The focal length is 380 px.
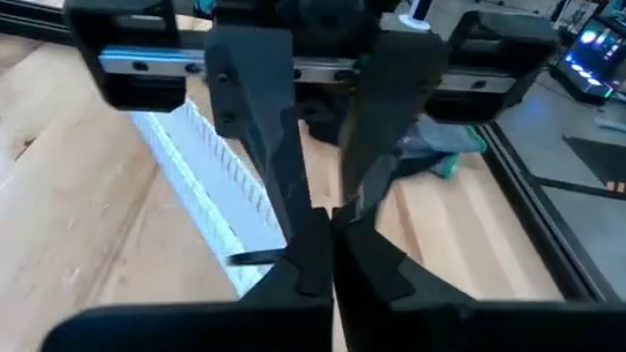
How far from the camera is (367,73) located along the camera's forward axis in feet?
0.446

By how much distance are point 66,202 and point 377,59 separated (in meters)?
0.307

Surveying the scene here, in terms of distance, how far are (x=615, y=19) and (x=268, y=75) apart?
12.876 ft

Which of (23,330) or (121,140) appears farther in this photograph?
(121,140)

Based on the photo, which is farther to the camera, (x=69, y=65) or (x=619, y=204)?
(x=619, y=204)

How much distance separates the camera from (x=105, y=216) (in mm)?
317

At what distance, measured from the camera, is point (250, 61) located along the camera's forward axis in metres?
0.128

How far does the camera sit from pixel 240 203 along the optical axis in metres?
0.358

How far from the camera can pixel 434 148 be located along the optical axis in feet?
1.564

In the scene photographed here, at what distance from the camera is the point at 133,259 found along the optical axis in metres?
0.295

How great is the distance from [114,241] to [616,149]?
2.994 m

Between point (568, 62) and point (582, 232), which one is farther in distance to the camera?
point (568, 62)

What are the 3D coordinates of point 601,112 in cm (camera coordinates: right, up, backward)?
(214.4, 47.5, -283.1)

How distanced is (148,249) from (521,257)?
14.46 inches

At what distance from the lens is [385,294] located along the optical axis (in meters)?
0.063

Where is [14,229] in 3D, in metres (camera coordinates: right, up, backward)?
(-0.238, -0.042, -0.288)

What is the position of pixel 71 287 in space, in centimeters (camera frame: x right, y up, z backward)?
(-17.6, -8.2, -26.6)

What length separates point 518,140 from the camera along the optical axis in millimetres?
2242

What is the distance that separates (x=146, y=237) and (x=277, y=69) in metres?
0.241

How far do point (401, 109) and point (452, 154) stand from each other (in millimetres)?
369

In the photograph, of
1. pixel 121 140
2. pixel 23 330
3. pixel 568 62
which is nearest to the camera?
pixel 23 330

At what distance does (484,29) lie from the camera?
0.147m

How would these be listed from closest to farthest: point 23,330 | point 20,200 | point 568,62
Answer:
point 23,330
point 20,200
point 568,62
